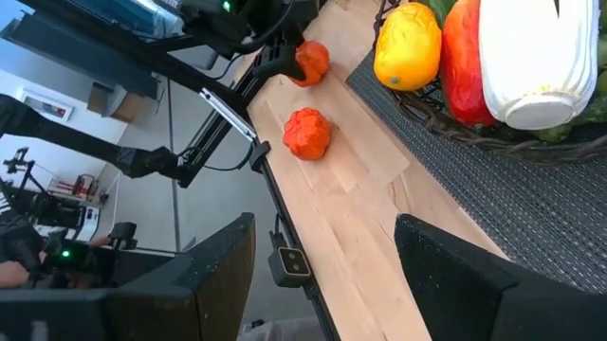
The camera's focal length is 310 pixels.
**Looking at this photo, what's the depth of the surface at (x=141, y=36)? Use a full sentence.**
The surface at (x=141, y=36) lies at roughly 0.55 m from the camera.

**The surface at (x=187, y=122) from the surface at (x=141, y=36), distance? Use a full sentence.**
Measured in 3D, the distance from the surface at (x=187, y=122) to the surface at (x=141, y=36) is 3.05 m.

**From this vantage point, how far off is the surface at (x=53, y=69)? Use a full sentence.**
By my estimate, the surface at (x=53, y=69) is 4.69 m from the camera.

**Tell me how much more distant the surface at (x=117, y=80) is than the surface at (x=232, y=280). Use a full sentence.**
Measured from the camera, the surface at (x=117, y=80) sits behind the surface at (x=232, y=280) by 4.54 m.

